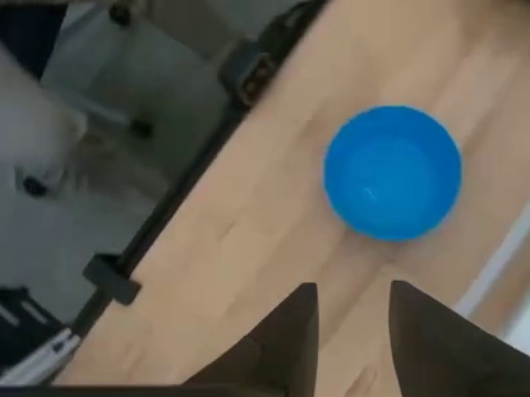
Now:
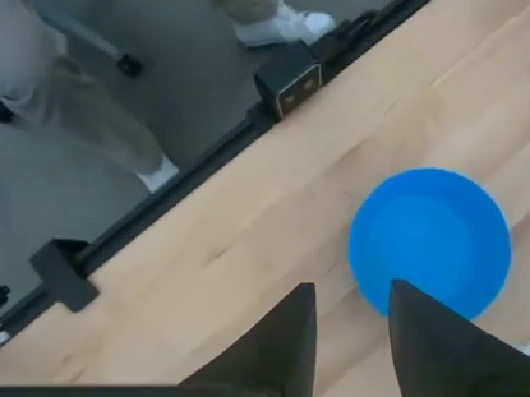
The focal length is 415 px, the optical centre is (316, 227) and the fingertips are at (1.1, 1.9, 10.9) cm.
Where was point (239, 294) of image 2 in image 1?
[252, 257]
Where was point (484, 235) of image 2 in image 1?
[437, 153]
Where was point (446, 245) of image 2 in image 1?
[410, 172]
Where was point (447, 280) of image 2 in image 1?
[415, 198]
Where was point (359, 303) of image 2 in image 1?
[352, 241]
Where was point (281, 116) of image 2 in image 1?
[248, 104]
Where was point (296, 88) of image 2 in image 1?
[253, 77]
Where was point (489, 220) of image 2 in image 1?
[437, 138]
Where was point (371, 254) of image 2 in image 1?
[350, 195]
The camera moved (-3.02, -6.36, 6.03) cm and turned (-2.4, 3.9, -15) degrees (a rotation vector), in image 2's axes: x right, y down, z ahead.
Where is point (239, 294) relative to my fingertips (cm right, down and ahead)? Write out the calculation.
Match in image 1: (252, 257)
Lens distortion: small
Without the rotation = (252, 257) rotated by (2.4, -3.9, 15) degrees = (220, 219)
Shift in y = 219 - 294 = -75 px
Pixels from centre = 219 - 227 = -8 px
Depth = (focal length * move down - pixels from centre * move ahead) / shift = (415 * (-6.36) - (-8) * 6.03) / (-75) = (-2639.4 - (-48.24)) / (-75) = -2591.16 / (-75) = 34.5 cm
Right of the camera = (x - centre x) * depth / focal length = (239 - 316) * 34.5 / 415 = -6.4 cm
Down from the camera = (y - centre y) * depth / focal length = (294 - 227) * 34.5 / 415 = 5.6 cm
Offset = (right, down, depth) - fingertips = (-6.4, 5.6, 34.5) - (1.1, 1.9, 10.9) = (-7.5, 3.7, 23.6) cm
Between the fingers? no
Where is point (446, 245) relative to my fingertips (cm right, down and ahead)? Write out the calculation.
Match in image 1: (410, 172)
Lens distortion: small
Without the rotation = (410, 172) rotated by (2.4, -3.9, 15) degrees = (395, 178)
Shift in y = 178 - 245 = -67 px
Pixels from centre = 178 - 227 = -49 px
Depth = (focal length * move down - pixels from centre * move ahead) / shift = (415 * (-6.36) - (-49) * 6.03) / (-67) = (-2639.4 - (-295.47)) / (-67) = -2343.93 / (-67) = 35.0 cm
Right of the camera = (x - centre x) * depth / focal length = (446 - 316) * 35.0 / 415 = 11.0 cm
Down from the camera = (y - centre y) * depth / focal length = (245 - 227) * 35.0 / 415 = 1.5 cm
Offset = (right, down, depth) - fingertips = (11.0, 1.5, 35.0) - (1.1, 1.9, 10.9) = (9.9, -0.4, 24.1) cm
Between the fingers? no
